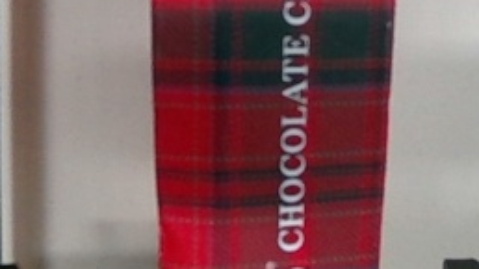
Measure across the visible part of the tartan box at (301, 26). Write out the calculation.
Physical size: about 3.7 cm
Edges: (153, 26), (390, 26)
Size in pixels = 390 - 153 = 237 px
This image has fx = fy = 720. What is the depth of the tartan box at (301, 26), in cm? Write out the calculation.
Depth = focal length * physical size / size in pixels = 720 * 3.7 / 237 = 11.2 cm
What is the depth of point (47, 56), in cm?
18.6
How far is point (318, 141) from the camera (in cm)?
11.7
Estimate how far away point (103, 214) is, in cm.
19.6
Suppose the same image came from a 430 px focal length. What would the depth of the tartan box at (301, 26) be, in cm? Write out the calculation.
Depth = focal length * physical size / size in pixels = 430 * 3.7 / 237 = 6.7 cm
